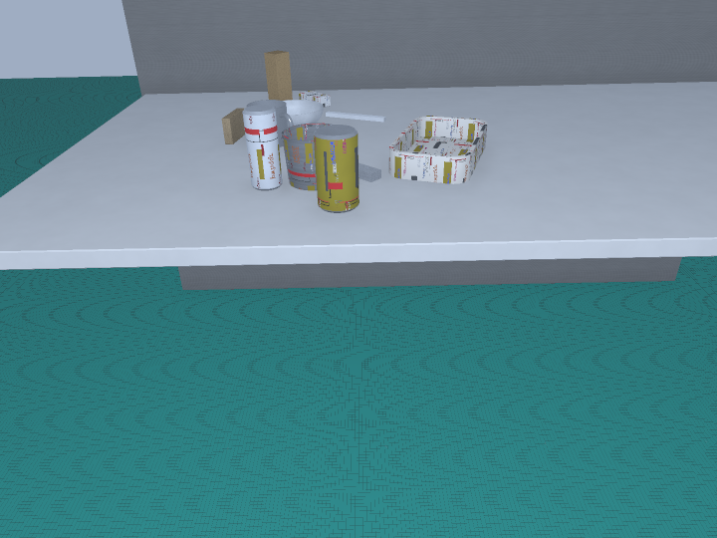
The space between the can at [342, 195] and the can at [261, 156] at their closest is 0.10 metres.
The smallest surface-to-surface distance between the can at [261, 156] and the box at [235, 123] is 0.23 metres.
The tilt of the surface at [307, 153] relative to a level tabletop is 86 deg.
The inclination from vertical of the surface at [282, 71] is 0 deg.
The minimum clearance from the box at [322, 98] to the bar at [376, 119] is 0.07 metres.
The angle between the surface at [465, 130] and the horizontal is 90 deg.
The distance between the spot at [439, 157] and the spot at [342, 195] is 0.20 metres.
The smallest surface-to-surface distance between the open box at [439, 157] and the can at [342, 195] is 0.12 metres.
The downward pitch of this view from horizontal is 30 deg.
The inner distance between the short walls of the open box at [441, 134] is 0.23 metres.
